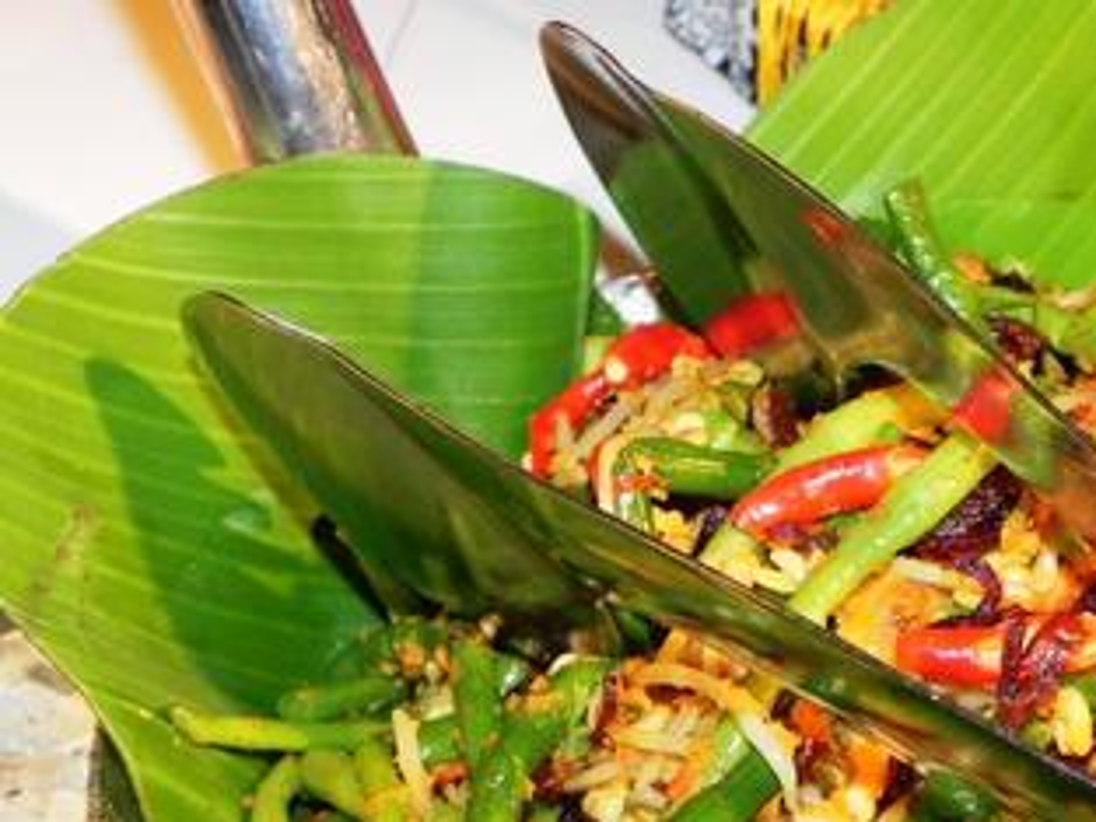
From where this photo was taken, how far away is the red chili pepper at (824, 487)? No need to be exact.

48 cm

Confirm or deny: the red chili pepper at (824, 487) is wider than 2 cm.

No

